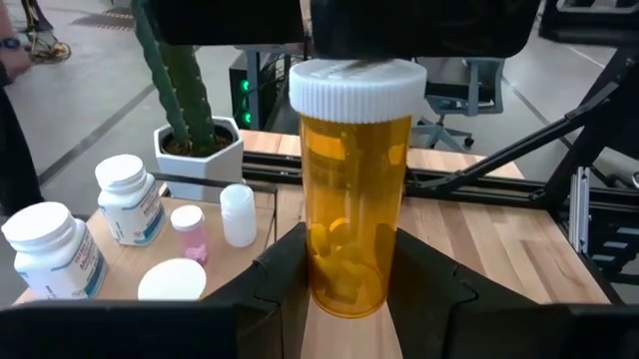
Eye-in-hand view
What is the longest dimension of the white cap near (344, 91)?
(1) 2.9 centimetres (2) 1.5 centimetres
1

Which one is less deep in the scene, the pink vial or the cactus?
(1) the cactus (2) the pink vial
2

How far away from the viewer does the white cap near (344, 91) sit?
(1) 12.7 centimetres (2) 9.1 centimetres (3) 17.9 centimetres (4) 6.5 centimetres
4

